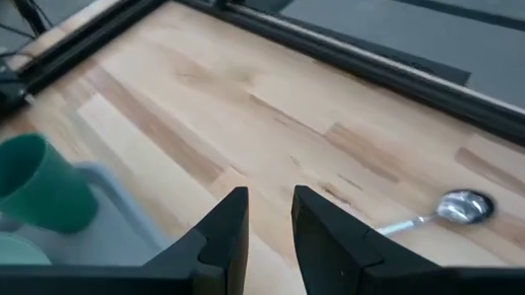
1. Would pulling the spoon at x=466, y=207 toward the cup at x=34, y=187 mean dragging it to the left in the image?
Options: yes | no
yes
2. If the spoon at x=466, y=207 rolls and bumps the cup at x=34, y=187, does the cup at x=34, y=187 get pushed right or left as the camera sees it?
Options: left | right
left
